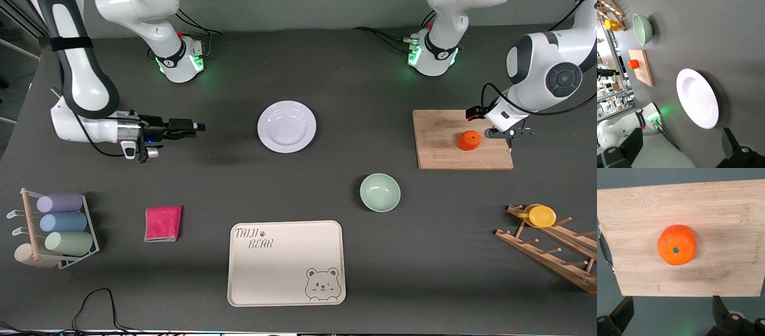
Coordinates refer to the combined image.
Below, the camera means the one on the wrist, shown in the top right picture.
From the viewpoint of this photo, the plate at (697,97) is 49.8 centimeters away.
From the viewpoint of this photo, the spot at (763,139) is 32.2 centimeters away.
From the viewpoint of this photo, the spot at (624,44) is 118.2 centimeters away.
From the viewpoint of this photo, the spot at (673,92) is 67.8 centimeters away.
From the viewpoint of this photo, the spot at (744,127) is 36.3 centimeters away.
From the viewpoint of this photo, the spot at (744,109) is 34.3 centimeters away.
